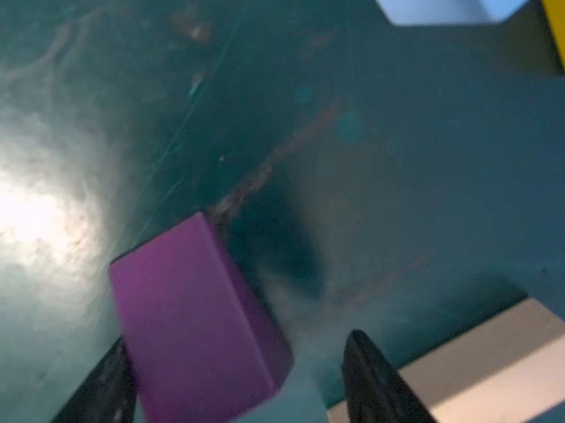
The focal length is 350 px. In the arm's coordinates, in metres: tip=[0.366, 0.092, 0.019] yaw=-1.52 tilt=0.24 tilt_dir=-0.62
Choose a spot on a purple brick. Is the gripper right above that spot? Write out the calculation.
Purple brick: pixel (207, 346)
Where the gripper would land: (230, 340)
Error right in the image ≈ -0.008 m
Error up in the image ≈ 0.016 m
Image right, in the arm's axes = (cos(yaw), sin(yaw)) = (cos(-1.52), sin(-1.52)) = (0.051, -0.999)
Image up, in the arm's axes = (-sin(yaw), cos(yaw)) = (0.999, 0.051)
Move = error right * image right + error up * image up = -0.008 * (0.051, -0.999) + 0.016 * (0.999, 0.051) = (0.016, 0.009) m
Target = tip + move = (0.366, 0.092) + (0.016, 0.009) = (0.382, 0.101) m
Distance to move = sqrt(0.016^2 + 0.009^2) = 0.018 m
Lined up (within 0.02 m)? 0.018 < 0.02, so yes
